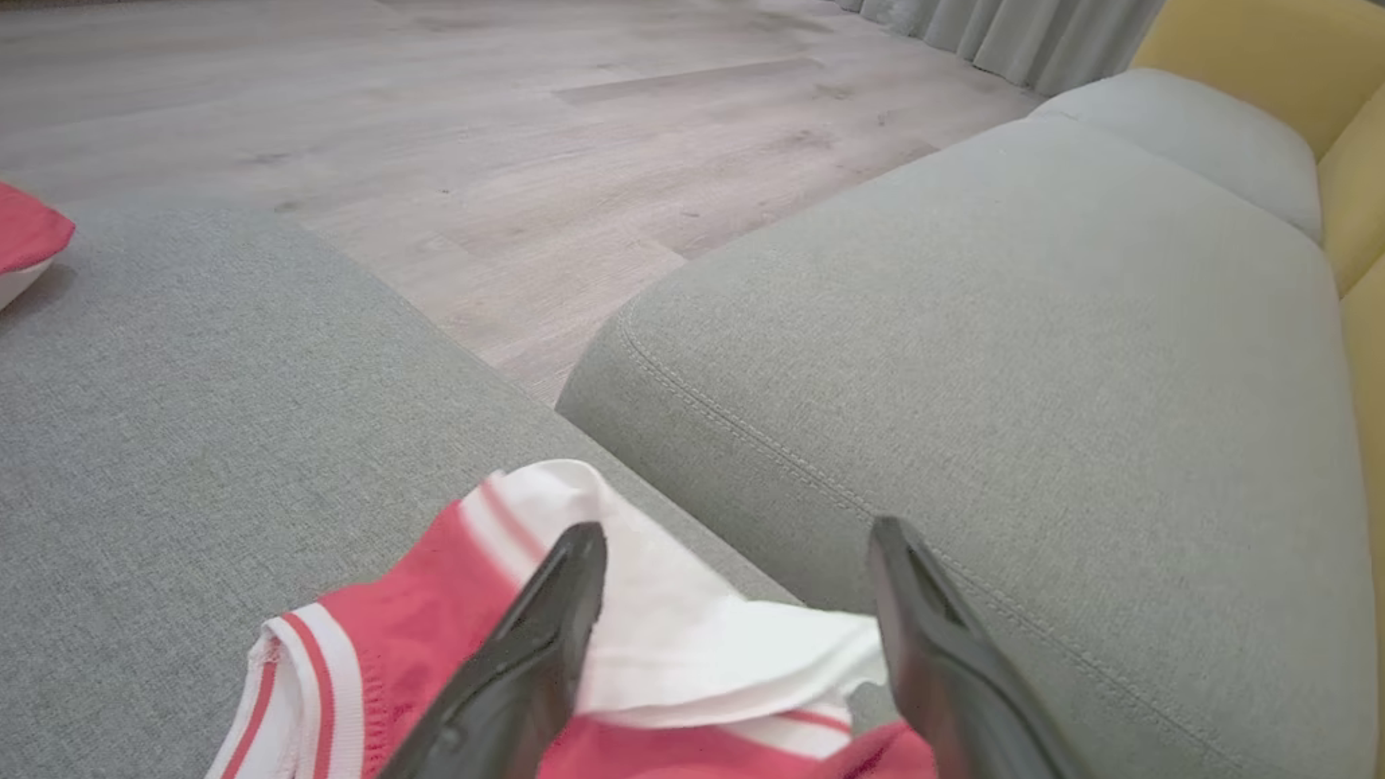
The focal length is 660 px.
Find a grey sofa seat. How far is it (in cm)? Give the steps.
Location: (1010, 355)
Edges: (793, 218), (1374, 664)
Size in pixels = √((1374 − 793)² + (664 − 218)²) = 732 px
True size ≈ 51.5 cm
Distance = focal length × true size / size in pixels = 660 × 51.5 / 732 = 46.4 cm
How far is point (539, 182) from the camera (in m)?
1.262
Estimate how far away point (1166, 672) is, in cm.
34.4
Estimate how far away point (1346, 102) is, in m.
1.714
